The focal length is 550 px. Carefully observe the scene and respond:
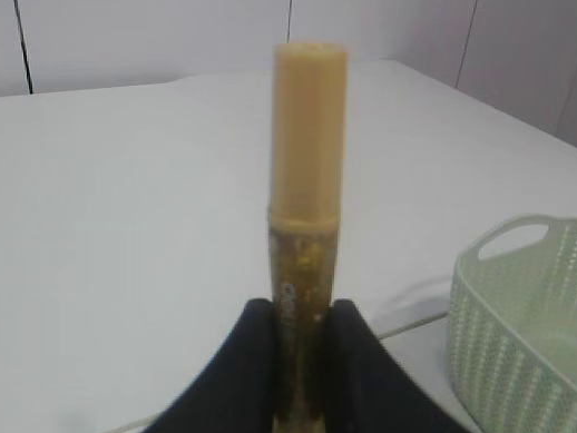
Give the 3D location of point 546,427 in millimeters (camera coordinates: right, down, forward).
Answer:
(128, 105, 279)

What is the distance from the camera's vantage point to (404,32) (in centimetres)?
100.1

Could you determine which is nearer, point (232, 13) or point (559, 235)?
point (559, 235)

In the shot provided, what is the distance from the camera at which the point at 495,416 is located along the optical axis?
1.042 feet

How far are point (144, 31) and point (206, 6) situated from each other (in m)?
0.102

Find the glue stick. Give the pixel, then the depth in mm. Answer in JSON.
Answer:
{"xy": [307, 281], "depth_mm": 101}

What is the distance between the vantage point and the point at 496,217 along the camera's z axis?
22.15 inches

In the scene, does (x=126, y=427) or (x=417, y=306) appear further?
(x=417, y=306)

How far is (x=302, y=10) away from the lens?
897 mm

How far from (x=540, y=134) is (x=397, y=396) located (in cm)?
76.5

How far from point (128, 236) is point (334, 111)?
1.410ft

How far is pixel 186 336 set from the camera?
394mm

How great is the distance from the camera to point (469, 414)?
35.6 centimetres

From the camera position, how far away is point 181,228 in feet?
1.659

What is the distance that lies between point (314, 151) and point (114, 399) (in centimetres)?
30.5

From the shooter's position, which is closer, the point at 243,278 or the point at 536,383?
the point at 536,383

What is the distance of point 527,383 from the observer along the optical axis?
28.2 centimetres

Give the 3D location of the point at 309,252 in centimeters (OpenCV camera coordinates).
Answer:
(0.4, 0.6, 9.8)
